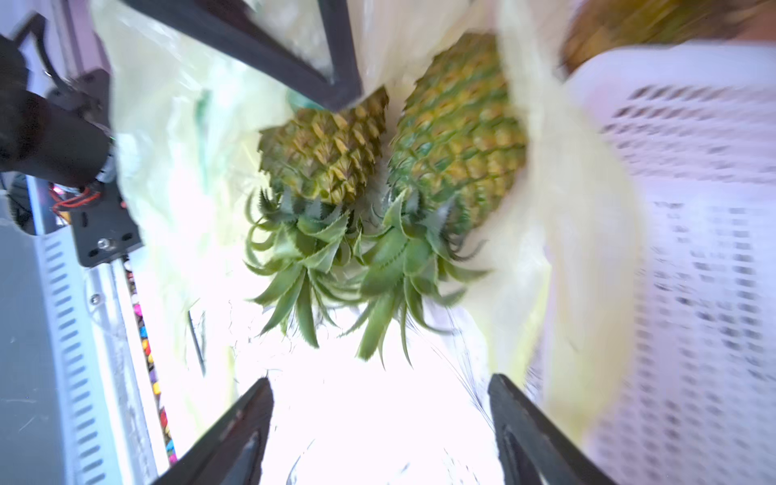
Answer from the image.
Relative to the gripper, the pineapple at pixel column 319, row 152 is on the left.
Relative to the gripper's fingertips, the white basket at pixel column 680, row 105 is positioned 18.9 centimetres to the right, 8.1 centimetres up and 12.9 centimetres forward.
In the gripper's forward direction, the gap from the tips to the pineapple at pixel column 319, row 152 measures 12.4 centimetres.
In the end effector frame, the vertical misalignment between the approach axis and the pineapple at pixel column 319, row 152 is 5.4 centimetres up.
